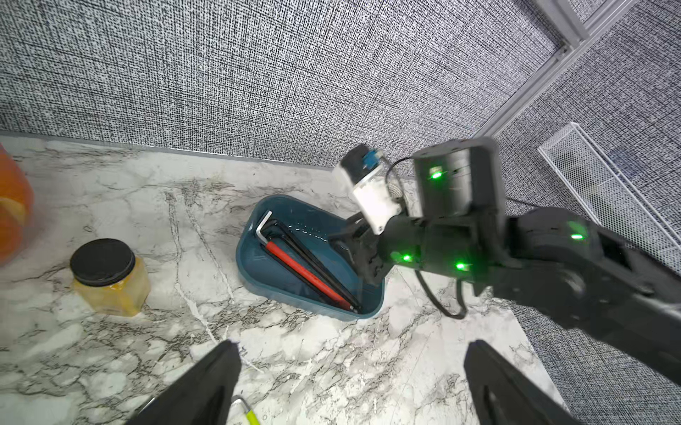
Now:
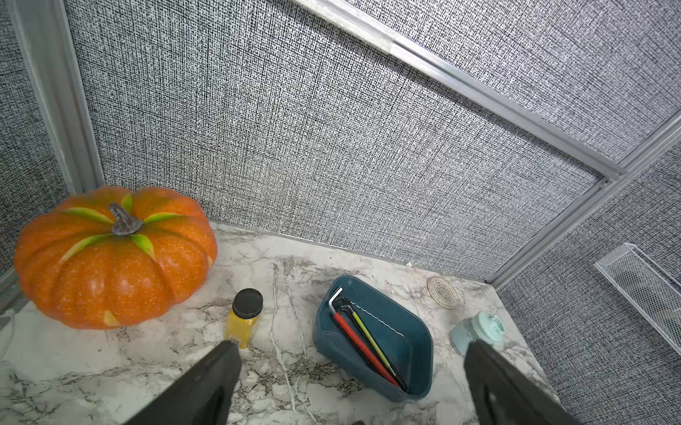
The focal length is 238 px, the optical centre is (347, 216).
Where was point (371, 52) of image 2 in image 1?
out of view
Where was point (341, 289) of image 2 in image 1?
[270, 213]
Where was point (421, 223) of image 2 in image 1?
[366, 119]
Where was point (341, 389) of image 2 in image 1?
[284, 325]
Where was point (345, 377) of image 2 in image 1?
[288, 311]
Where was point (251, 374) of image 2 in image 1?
[154, 343]
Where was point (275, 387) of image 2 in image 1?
[194, 348]
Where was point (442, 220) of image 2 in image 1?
[389, 112]
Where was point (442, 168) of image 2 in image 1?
[390, 33]
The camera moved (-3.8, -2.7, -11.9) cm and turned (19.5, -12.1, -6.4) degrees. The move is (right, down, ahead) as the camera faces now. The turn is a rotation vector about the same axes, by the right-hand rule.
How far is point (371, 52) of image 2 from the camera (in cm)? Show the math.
In image 1: out of view, so can't triangulate
Estimated depth ≈ 44.2 cm
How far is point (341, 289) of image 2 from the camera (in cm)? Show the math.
In image 1: (270, 213)
Lens distortion: small
Corrected for the turn = (270, 213) rotated by (-19.5, 12.1, 6.4) degrees = (317, 289)
Shift in x = 317 - 341 = -24 px
Pixels from centre = 317 - 347 = -30 px
Depth = (focal length × move right - pixels from centre × move ahead) / shift = (238 × (-3.8) - (-30) × (-11.9)) / (-24) = (-904.4 - 357) / (-24) = -1261.4 / (-24) = 52.6 cm
